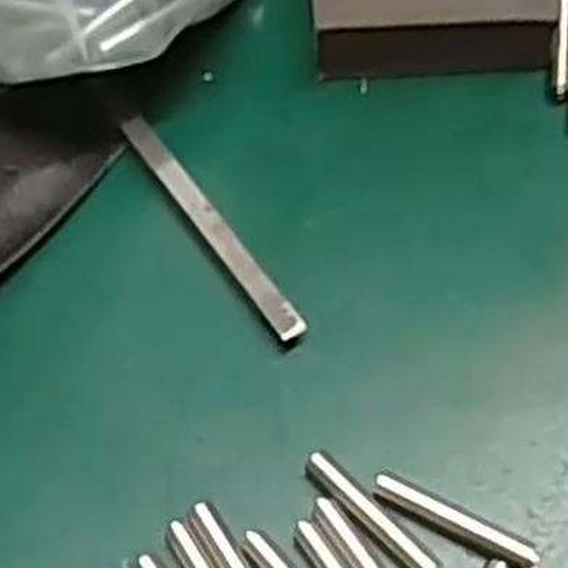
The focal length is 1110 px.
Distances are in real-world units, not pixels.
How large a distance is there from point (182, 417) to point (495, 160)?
0.135 meters

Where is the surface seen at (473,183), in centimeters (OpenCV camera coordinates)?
(6.2, -3.3, 36.4)

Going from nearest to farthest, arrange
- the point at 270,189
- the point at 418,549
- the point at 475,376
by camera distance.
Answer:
the point at 418,549 < the point at 475,376 < the point at 270,189

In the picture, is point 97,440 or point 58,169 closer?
point 97,440

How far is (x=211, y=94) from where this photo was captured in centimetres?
39.0

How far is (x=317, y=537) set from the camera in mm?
297

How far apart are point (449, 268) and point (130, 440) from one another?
110 millimetres

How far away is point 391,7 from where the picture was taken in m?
0.379

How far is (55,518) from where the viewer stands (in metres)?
0.314

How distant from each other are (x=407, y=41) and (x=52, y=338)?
0.154m

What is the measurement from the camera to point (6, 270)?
0.348m

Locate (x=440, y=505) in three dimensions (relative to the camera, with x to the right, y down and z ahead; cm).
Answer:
(4.3, 6.1, 30.2)

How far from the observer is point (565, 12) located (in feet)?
1.303

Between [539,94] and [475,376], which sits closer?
[475,376]

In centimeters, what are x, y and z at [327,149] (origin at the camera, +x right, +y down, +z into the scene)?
(1.5, -4.5, 37.7)

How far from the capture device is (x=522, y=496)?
30.5 centimetres

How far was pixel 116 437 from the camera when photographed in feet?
1.074

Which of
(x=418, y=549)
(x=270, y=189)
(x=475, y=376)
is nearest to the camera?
(x=418, y=549)

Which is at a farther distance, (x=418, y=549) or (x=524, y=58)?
(x=524, y=58)

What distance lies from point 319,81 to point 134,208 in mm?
82

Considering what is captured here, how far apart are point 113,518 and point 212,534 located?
0.104ft

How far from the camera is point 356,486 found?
30.4 cm

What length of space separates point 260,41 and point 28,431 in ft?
0.546
